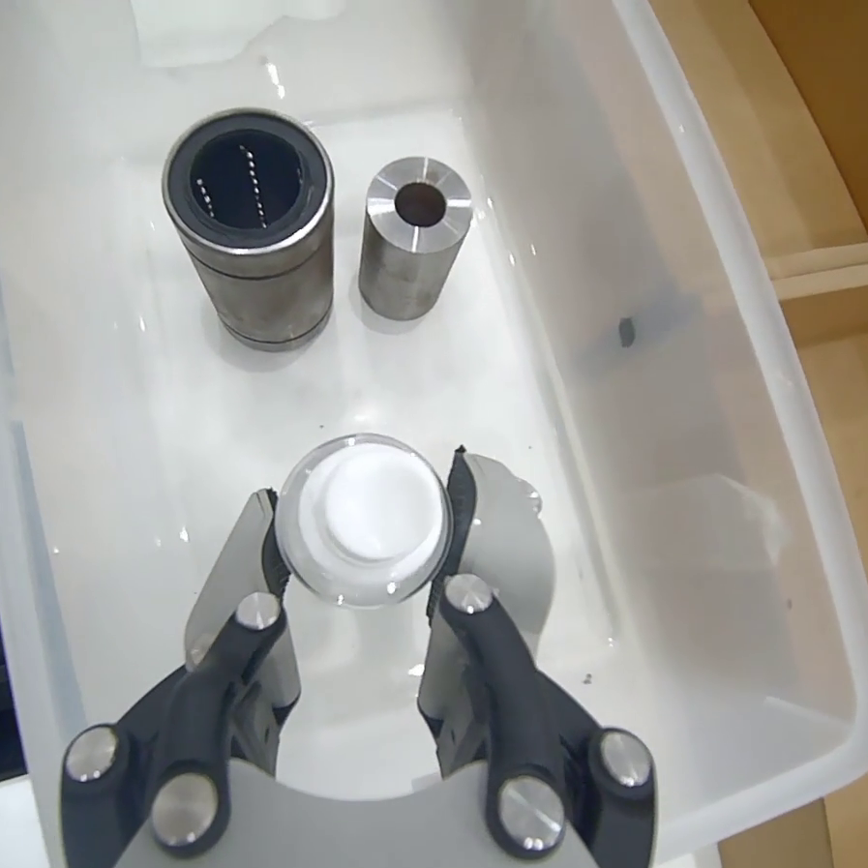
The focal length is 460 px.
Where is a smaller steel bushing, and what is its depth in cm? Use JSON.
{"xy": [416, 236], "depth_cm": 16.0}
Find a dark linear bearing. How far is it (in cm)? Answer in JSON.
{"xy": [253, 232], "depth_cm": 13.7}
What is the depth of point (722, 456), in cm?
13.3
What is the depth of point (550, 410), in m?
0.211
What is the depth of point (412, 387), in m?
0.208
